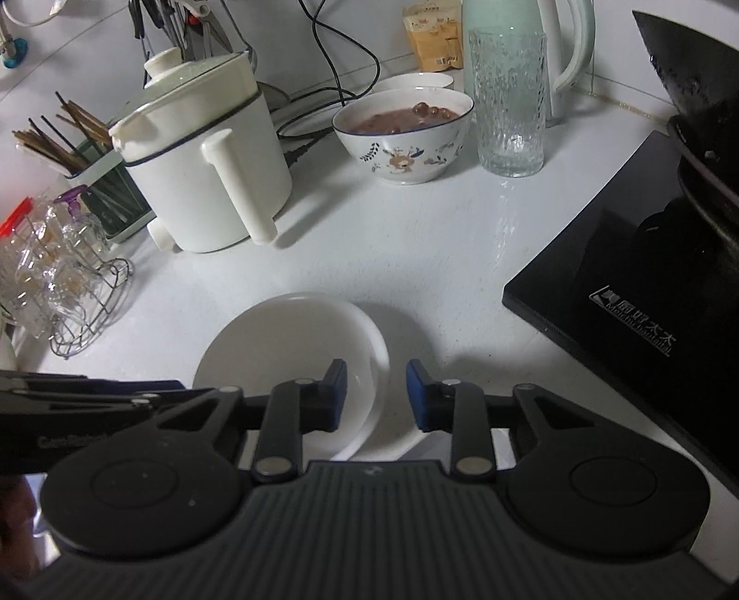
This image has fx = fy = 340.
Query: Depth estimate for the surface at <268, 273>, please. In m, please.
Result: 0.30 metres
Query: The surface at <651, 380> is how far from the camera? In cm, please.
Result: 15 centimetres
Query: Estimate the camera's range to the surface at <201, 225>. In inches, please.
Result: 12 inches
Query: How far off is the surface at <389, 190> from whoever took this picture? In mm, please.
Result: 355 millimetres
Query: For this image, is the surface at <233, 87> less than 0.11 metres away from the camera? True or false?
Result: false
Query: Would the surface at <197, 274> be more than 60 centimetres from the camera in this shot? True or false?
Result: false
